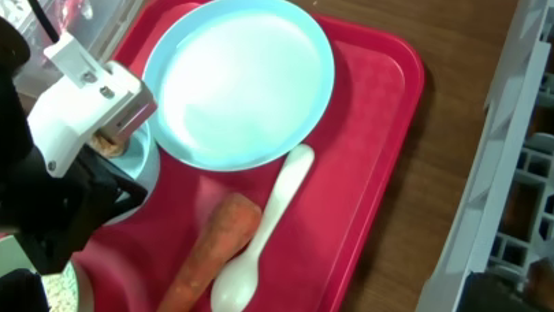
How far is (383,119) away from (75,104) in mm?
252

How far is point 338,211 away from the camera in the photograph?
37.0 cm

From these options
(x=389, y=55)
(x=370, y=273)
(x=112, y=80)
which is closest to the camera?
(x=112, y=80)

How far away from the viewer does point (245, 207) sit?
34.6cm

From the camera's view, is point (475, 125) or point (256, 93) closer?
point (475, 125)

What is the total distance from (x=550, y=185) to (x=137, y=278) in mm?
332

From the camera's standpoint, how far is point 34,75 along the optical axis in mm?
452

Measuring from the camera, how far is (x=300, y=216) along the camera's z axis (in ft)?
1.225

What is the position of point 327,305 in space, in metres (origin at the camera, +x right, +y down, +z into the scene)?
(0.037, 0.111, 0.339)

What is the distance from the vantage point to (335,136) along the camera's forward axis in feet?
1.290

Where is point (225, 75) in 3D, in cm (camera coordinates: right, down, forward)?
(-5.1, -7.8, 42.8)

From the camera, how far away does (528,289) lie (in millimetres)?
331

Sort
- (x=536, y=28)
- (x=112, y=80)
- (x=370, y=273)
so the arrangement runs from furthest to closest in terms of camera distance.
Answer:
(x=370, y=273)
(x=536, y=28)
(x=112, y=80)

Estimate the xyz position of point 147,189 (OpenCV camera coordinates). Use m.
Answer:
(-0.116, 0.030, 0.389)

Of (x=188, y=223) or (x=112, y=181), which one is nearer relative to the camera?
(x=112, y=181)

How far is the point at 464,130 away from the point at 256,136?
177 mm

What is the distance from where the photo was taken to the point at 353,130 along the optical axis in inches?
15.43

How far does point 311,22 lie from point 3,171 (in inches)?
11.56

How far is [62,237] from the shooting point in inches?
10.11

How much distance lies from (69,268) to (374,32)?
12.97 inches

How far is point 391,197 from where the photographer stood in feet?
1.216

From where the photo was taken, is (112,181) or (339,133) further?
(339,133)

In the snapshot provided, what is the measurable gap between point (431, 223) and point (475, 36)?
18.1cm
